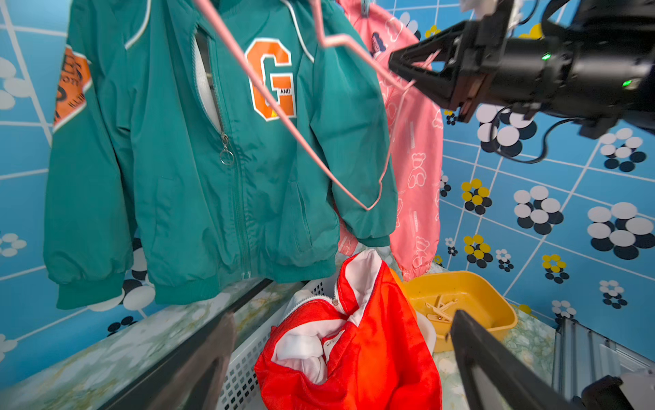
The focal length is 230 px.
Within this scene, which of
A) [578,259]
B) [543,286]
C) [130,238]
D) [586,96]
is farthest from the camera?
[543,286]

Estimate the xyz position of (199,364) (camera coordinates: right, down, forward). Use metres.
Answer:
(-0.045, 0.052, 0.073)

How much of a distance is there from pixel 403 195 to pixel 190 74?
0.37 meters

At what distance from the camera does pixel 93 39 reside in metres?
0.28

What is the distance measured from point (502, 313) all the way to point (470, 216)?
257 mm

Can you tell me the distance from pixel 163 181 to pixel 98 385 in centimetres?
39.3

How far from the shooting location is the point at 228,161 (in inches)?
13.51

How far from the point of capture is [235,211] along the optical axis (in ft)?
1.23

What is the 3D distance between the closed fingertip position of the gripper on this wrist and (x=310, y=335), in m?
0.32

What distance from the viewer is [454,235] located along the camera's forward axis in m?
0.76

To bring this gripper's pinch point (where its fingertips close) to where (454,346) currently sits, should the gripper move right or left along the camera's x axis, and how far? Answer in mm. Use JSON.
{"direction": "right", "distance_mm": 47}

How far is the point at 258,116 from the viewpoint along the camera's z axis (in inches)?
12.83

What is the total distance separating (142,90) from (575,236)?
2.920 ft

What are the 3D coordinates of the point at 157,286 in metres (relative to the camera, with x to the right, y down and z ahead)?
(-0.303, 0.147, 0.384)

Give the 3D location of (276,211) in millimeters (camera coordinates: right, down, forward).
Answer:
(-104, 29, 385)

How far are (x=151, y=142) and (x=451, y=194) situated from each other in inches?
29.38

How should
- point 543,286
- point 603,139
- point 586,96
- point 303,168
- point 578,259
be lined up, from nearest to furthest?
point 586,96
point 303,168
point 603,139
point 578,259
point 543,286

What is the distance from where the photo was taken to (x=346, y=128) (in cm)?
33.9

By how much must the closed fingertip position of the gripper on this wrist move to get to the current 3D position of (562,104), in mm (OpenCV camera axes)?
(190, -120, 99)

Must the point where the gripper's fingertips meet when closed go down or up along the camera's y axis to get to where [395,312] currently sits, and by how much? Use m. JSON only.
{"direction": "down", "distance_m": 0.142}

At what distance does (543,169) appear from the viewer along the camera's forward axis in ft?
1.84

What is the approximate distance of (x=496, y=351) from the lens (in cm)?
7.2

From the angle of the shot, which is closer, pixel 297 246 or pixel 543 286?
pixel 297 246

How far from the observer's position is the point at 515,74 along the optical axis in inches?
7.62

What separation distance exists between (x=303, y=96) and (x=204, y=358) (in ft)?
1.02

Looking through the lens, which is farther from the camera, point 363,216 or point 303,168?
point 363,216

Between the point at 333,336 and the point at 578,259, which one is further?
the point at 578,259
